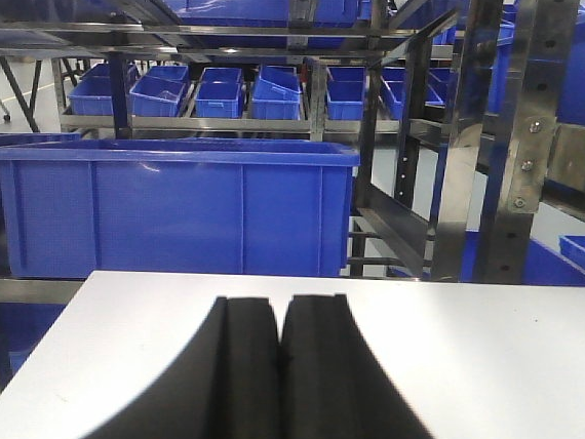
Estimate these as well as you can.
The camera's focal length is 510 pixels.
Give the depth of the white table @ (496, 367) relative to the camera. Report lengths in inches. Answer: 17.7
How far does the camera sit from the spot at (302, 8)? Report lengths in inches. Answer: 31.5
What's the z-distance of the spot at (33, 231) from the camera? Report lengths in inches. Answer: 25.4
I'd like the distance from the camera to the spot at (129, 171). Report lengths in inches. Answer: 24.5
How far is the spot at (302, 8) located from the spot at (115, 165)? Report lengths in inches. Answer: 15.7
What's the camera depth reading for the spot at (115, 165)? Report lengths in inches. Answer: 24.4
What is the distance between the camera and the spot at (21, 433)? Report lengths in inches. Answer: 14.4
